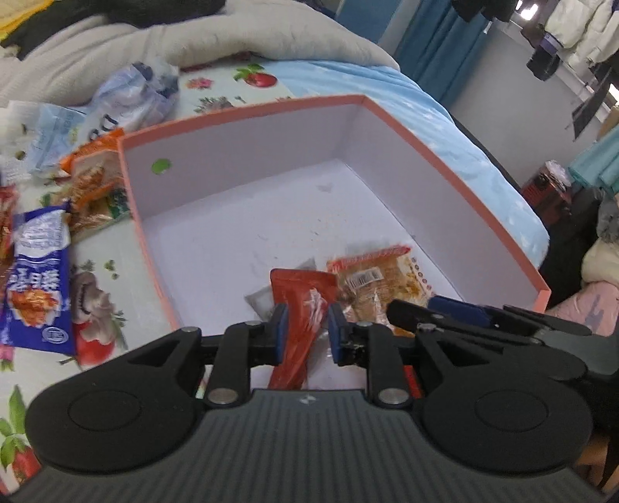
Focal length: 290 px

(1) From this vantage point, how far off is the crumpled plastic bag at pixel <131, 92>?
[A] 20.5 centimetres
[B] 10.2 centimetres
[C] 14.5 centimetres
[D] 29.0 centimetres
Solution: [D] 29.0 centimetres
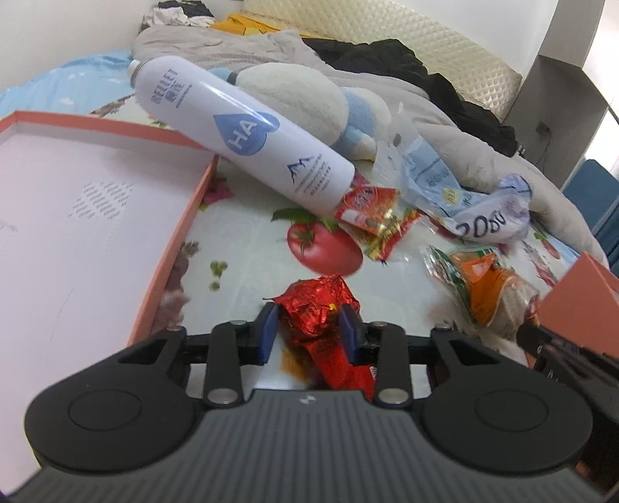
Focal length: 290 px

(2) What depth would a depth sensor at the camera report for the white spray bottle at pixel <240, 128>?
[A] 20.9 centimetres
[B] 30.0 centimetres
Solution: [A] 20.9 centimetres
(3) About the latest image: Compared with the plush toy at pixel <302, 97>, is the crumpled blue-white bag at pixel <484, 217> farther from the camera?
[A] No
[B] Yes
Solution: [B] Yes
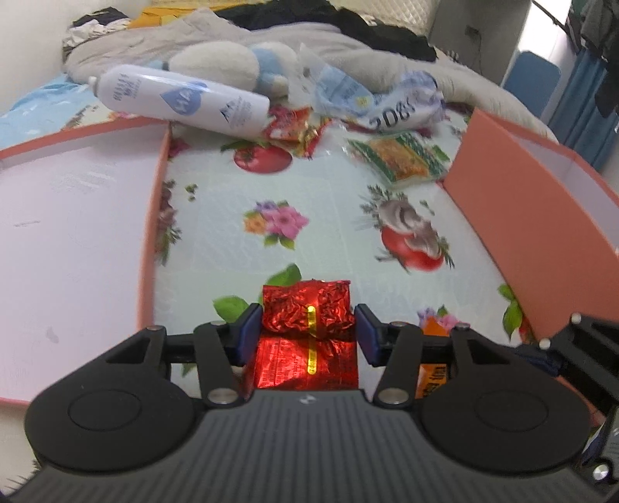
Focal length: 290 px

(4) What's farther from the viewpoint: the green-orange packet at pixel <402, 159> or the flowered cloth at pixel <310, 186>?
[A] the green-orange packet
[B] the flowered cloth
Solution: [A] the green-orange packet
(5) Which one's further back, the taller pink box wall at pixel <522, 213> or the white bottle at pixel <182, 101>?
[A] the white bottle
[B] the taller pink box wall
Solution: [A] the white bottle
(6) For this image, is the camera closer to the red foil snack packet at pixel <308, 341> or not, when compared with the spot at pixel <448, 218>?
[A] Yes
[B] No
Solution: [A] Yes
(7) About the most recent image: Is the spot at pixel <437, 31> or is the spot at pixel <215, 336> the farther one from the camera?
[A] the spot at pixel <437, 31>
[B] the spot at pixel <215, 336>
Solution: [A] the spot at pixel <437, 31>
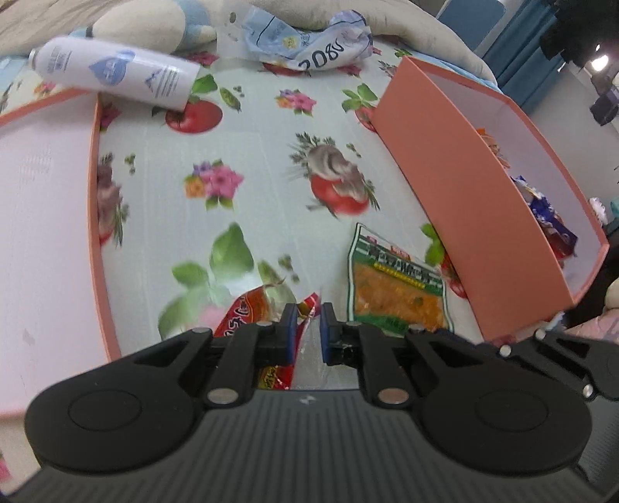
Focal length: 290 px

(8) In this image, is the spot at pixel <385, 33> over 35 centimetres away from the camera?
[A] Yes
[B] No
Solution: [A] Yes
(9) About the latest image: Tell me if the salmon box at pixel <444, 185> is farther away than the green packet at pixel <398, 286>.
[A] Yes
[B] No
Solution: [A] Yes
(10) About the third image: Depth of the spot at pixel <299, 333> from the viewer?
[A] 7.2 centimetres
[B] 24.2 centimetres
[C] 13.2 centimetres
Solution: [C] 13.2 centimetres
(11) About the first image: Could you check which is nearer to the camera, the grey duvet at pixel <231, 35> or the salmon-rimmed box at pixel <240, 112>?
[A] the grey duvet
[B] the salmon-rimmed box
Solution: [B] the salmon-rimmed box
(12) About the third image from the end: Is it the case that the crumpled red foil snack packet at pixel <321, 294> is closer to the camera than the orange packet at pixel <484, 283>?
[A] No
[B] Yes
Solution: [B] Yes
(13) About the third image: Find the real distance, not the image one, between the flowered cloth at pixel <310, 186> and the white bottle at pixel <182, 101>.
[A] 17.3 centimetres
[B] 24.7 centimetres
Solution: [A] 17.3 centimetres
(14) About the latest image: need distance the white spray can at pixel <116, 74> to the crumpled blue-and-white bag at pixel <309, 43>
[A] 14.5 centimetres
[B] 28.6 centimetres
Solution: [B] 28.6 centimetres
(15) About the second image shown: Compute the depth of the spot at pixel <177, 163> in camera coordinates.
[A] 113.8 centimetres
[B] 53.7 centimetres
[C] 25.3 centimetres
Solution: [C] 25.3 centimetres
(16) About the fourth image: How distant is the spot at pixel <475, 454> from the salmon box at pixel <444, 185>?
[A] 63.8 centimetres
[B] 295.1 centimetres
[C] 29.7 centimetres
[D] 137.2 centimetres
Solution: [C] 29.7 centimetres
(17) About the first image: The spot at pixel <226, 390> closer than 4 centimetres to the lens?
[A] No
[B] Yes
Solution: [A] No
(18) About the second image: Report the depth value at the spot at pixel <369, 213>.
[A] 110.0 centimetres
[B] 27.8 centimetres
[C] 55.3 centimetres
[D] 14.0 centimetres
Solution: [B] 27.8 centimetres
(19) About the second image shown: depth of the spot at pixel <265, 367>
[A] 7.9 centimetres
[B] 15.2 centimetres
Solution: [B] 15.2 centimetres
